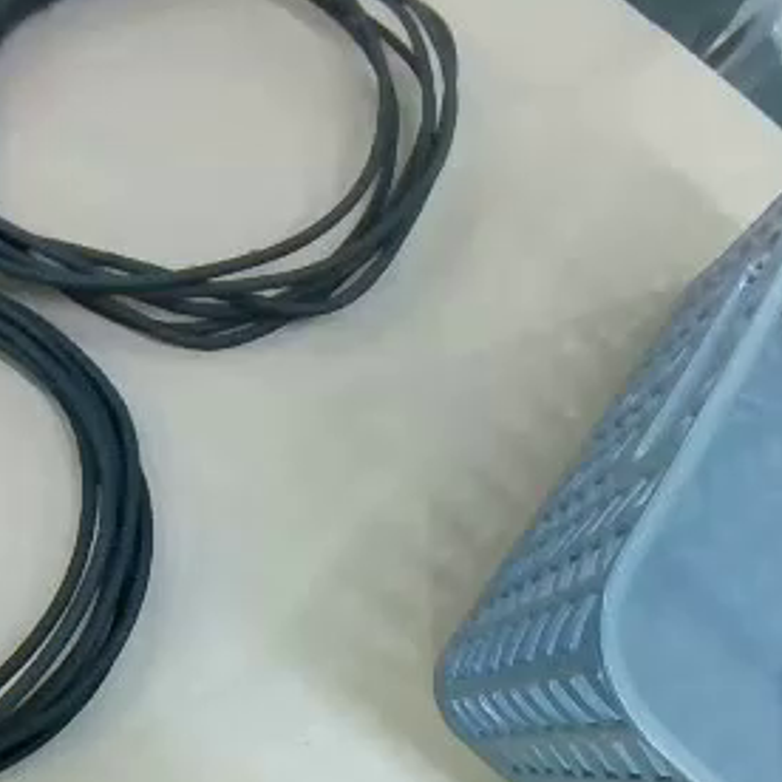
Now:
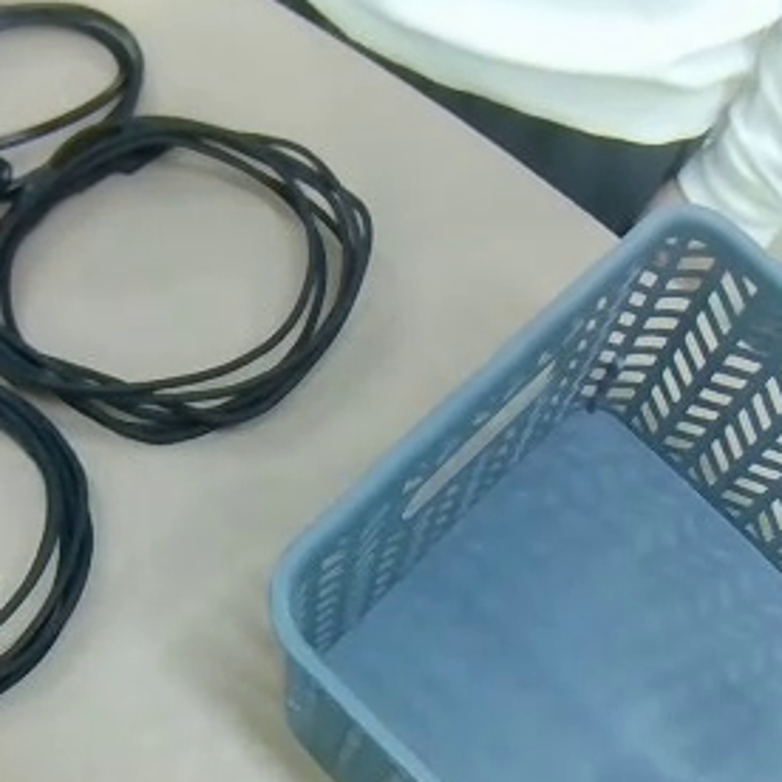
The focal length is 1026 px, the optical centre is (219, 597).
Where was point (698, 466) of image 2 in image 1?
out of view
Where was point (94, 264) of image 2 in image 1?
[81, 107]
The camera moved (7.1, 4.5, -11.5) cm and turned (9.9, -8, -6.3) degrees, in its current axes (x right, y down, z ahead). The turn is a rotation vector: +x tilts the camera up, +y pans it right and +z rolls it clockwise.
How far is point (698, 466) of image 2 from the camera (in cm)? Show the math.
Same point in image 1: out of view, so can't triangulate
Depth ≈ 40.7 cm
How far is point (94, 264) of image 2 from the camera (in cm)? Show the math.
Same point in image 1: (81, 107)
Lens distortion: too large to triangulate
Depth ≈ 45.0 cm
